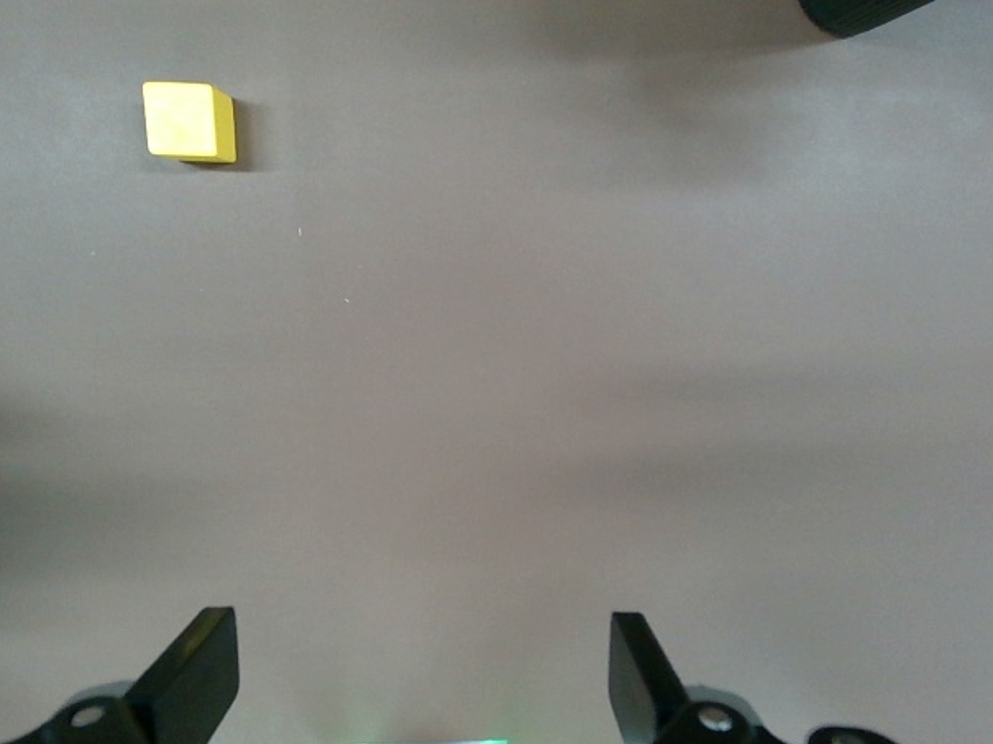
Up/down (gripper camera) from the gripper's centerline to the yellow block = up
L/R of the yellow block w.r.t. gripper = left
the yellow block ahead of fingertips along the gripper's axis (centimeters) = 32.1
